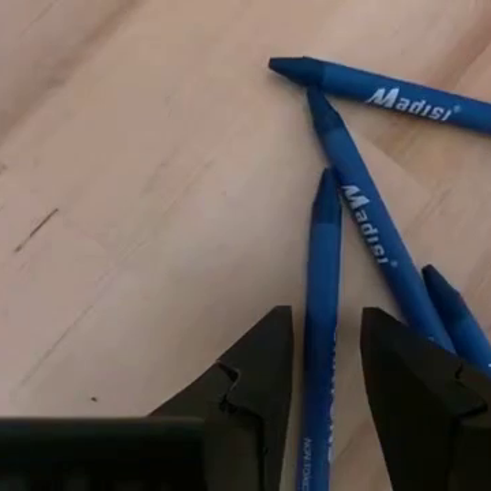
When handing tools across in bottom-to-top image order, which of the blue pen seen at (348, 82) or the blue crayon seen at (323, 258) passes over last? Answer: The blue pen.
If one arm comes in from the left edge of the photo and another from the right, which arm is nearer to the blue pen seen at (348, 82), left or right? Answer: Right.
